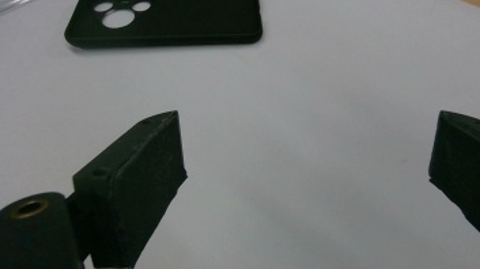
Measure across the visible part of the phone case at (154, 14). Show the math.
Actual size ≈ 17.1 cm
Edge pixels: (70, 17), (259, 11)
Apparent size = √((259 − 70)² + (17 − 11)²) = 189 px
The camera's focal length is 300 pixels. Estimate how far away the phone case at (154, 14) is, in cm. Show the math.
Distance from the camera = focal length × actual size / apparent size = 300 × 17.1 / 189 = 27.1 cm
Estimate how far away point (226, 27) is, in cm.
27.2
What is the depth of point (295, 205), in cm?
18.2
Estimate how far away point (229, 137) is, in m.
0.208
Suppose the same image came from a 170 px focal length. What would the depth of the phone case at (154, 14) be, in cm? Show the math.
Distance from the camera = focal length × actual size / apparent size = 170 × 17.1 / 189 = 15.4 cm
